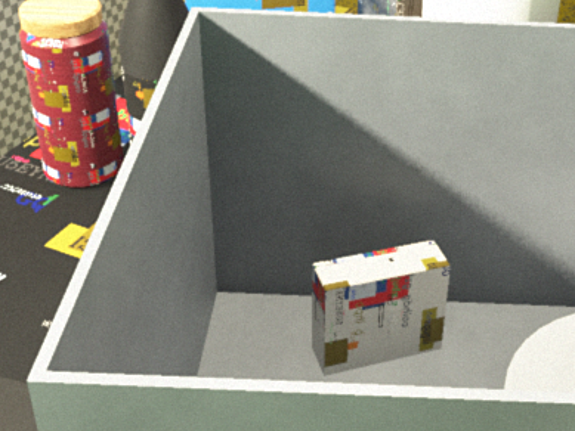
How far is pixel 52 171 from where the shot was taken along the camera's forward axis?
0.79 meters

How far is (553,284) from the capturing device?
65.2 centimetres

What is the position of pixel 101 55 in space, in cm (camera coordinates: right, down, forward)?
(-14.3, -12.4, 73.7)

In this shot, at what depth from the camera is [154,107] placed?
46.4 cm

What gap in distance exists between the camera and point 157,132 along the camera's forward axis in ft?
1.53

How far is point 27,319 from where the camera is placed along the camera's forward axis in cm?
66.9

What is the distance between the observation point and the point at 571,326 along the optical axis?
2.028 feet

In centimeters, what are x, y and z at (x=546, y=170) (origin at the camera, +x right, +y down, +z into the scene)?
(16.7, -2.9, 59.7)

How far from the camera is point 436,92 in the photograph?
1.875ft

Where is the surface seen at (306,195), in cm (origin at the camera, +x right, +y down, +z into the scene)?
(1.3, -1.3, 62.7)

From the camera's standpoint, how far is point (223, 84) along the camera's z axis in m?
0.58

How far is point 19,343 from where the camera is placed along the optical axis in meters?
0.65
